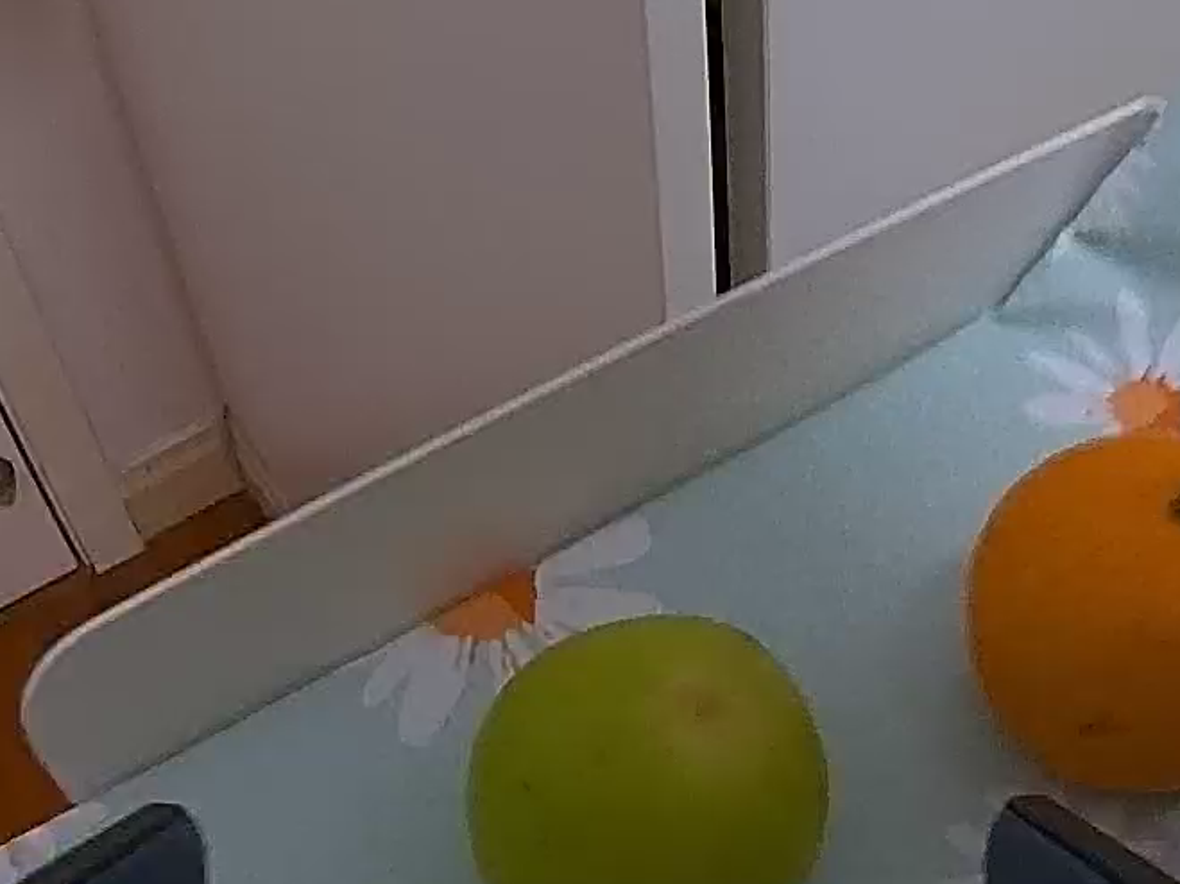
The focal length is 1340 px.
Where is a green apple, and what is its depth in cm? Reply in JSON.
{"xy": [650, 765], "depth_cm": 17.0}
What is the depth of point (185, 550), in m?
1.30
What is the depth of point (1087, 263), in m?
0.28
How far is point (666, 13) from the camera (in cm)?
28.5
